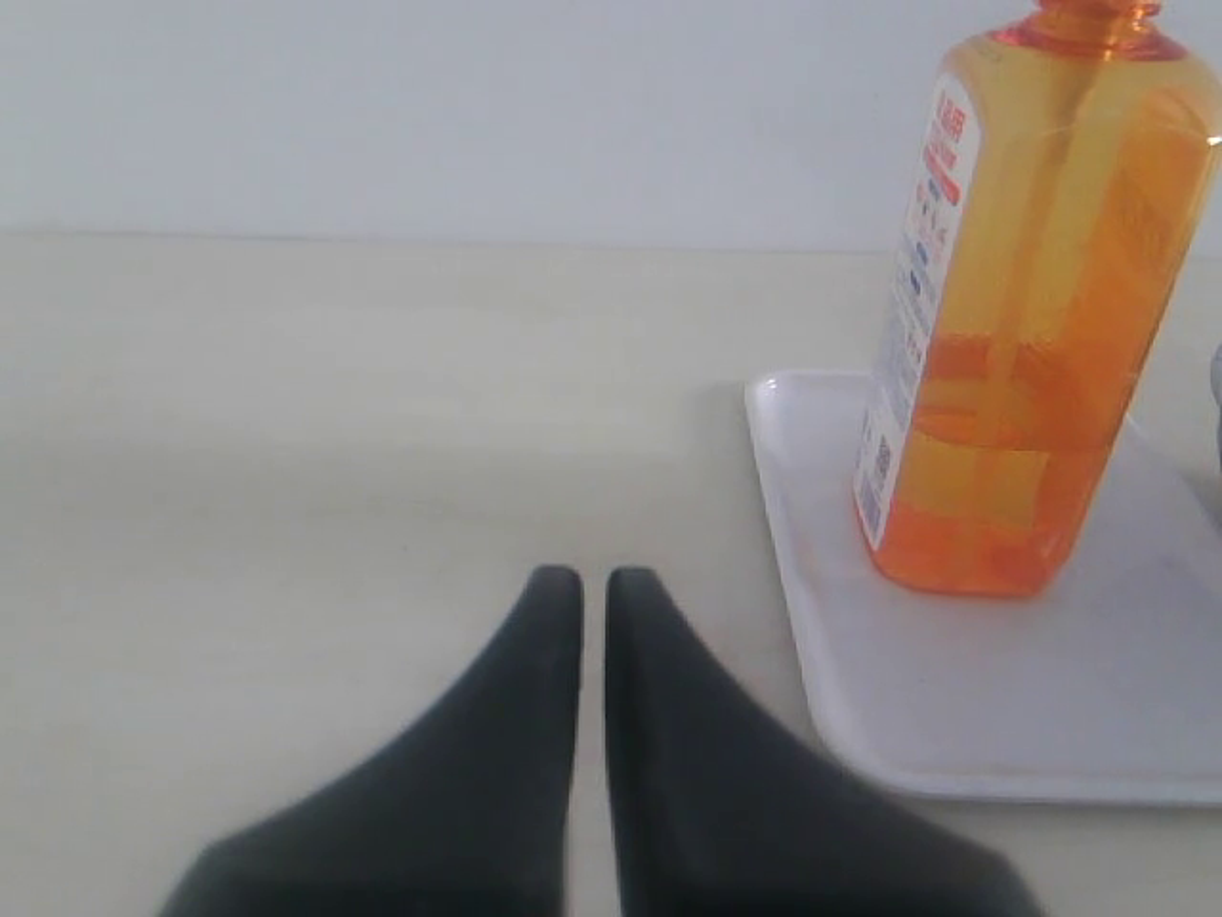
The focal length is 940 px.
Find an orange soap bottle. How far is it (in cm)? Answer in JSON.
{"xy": [1066, 153], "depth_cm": 29.2}
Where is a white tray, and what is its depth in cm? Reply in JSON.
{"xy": [1075, 696], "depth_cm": 34.5}
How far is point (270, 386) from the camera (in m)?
0.51
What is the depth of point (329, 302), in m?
0.59
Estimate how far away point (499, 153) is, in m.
0.61
